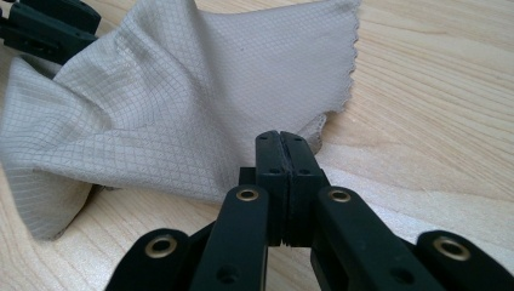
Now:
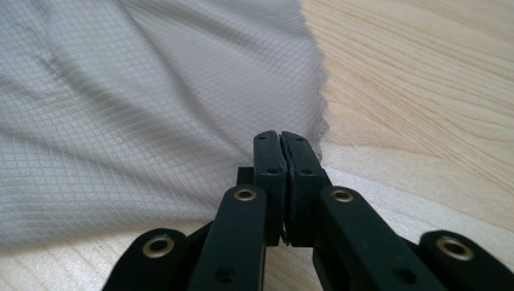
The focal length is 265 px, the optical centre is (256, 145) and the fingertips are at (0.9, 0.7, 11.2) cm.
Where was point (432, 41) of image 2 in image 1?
[498, 77]
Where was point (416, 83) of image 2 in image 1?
[486, 122]
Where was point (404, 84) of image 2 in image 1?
[472, 123]
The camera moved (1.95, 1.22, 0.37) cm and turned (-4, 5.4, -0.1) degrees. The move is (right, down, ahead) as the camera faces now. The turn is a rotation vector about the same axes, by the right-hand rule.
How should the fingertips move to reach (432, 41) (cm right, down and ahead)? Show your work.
Match in image 1: (498, 77)
Lens distortion: small
Corrected for the turn = (498, 77) rotated by (4, -5.4, 0.1) degrees = (460, 63)
Parallax in x = 460 − 432 = 28 px
Pixels from centre = 460 − 256 = 204 px
Depth = (focal length × move right − pixels from centre × move ahead) / parallax = (265 × 1.95 − 204 × 0.37) / 28 = (516.75 − 75.48) / 28 = 441.27 / 28 = 15.8 cm
Right of the camera = (x − centre x) × depth / focal length = (432 − 256) × 15.8 / 265 = 10.5 cm
Down from the camera = (y − centre y) × depth / focal length = (41 − 145) × 15.8 / 265 = -6.2 cm
From the fingertips = (right, down, depth) − fingertips = (10.5, -6.2, 15.8) − (0.9, 0.7, 11.2) = (9.6, -6.9, 4.6) cm
If I closed now, would that point be between the fingertips? no
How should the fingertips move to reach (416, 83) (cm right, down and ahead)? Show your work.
Match in image 1: (486, 122)
Lens distortion: small
Corrected for the turn = (486, 122) rotated by (4, -5.4, 0.1) degrees = (447, 106)
Parallax in x = 447 − 416 = 31 px
Pixels from centre = 447 − 256 = 191 px
Depth = (focal length × move right − pixels from centre × move ahead) / parallax = (265 × 1.95 − 191 × 0.37) / 31 = (516.75 − 70.67) / 31 = 446.08 / 31 = 14.4 cm
Right of the camera = (x − centre x) × depth / focal length = (416 − 256) × 14.4 / 265 = 8.7 cm
Down from the camera = (y − centre y) × depth / focal length = (83 − 145) × 14.4 / 265 = -3.4 cm
From the fingertips = (right, down, depth) − fingertips = (8.7, -3.4, 14.4) − (0.9, 0.7, 11.2) = (7.8, -4.1, 3.2) cm
If I closed now, would that point be between the fingertips? no
